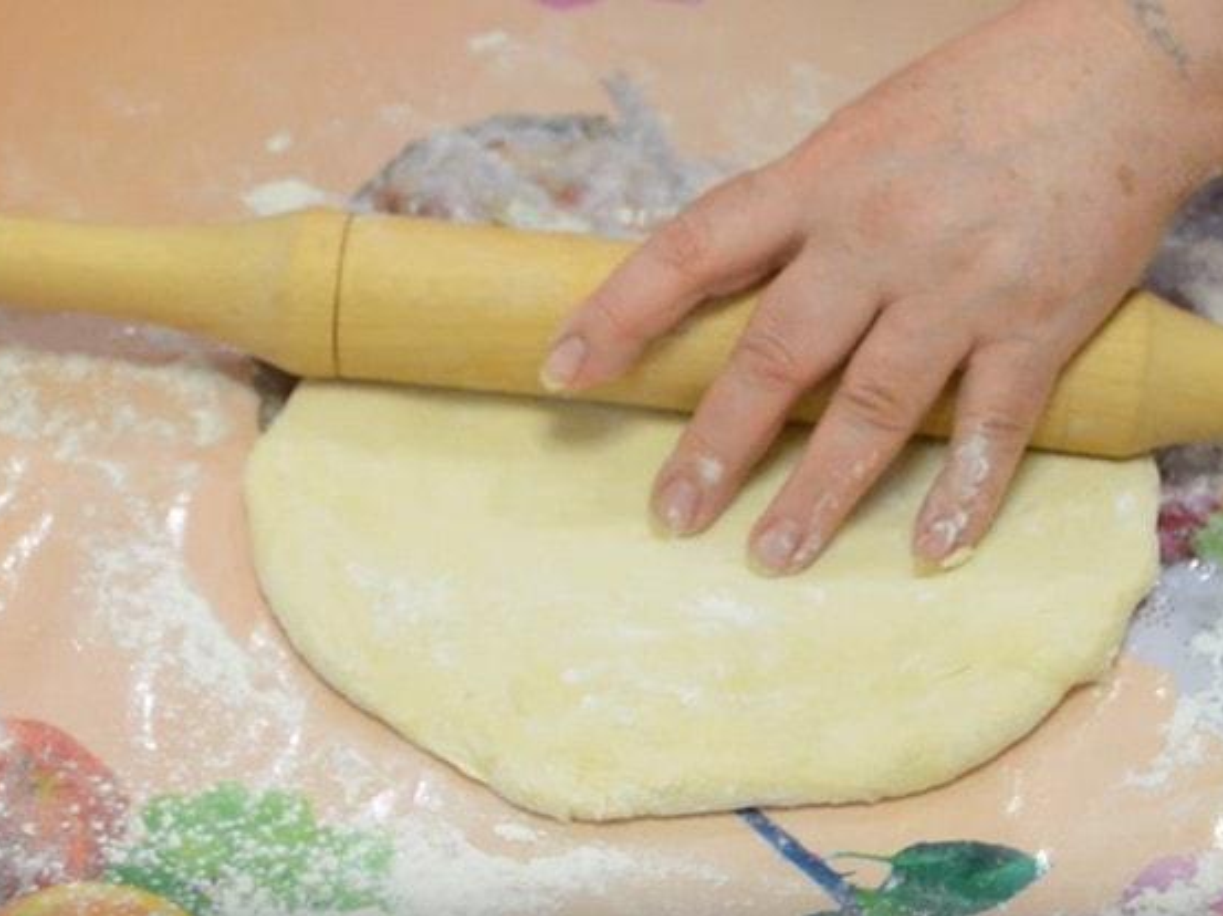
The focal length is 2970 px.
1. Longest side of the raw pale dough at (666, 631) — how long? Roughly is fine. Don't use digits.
twenty-six centimetres
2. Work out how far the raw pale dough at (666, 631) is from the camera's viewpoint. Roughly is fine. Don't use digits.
eighty-eight centimetres
